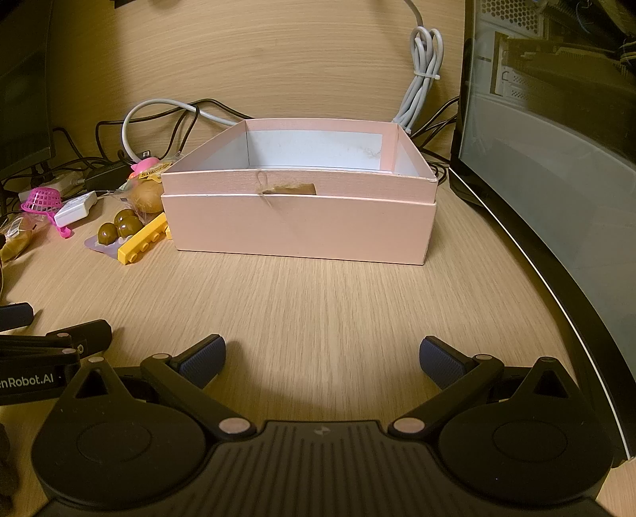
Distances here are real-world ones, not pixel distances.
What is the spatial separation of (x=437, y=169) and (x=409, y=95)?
0.109 metres

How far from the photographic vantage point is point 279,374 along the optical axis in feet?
0.483

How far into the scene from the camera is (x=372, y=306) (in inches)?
7.32

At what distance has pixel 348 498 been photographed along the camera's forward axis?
0.124 ft

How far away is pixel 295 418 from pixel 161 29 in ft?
1.679

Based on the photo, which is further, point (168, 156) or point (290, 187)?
point (168, 156)

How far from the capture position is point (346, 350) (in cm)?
15.9

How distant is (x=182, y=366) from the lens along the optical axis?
9.2cm

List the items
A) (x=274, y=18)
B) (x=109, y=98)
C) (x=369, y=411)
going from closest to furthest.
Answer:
(x=369, y=411) < (x=274, y=18) < (x=109, y=98)

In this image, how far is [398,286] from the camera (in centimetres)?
20.0

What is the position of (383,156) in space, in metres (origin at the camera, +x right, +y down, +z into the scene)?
(0.078, -0.136, 0.357)

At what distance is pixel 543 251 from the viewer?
6.80 inches

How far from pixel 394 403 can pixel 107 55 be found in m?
0.591

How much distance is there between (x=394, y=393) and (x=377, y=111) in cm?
37.7

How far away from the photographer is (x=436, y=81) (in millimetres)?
348

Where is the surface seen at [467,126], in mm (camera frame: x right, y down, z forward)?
(171, -164, 299)

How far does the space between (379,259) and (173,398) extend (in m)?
0.179

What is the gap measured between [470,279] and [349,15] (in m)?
0.369

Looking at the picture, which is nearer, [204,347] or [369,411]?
[204,347]

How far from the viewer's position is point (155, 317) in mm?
177

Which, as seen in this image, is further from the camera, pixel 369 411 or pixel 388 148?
pixel 388 148

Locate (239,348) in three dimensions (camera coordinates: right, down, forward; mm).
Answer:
(-46, 46, 160)

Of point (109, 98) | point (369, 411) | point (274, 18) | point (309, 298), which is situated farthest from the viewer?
point (109, 98)
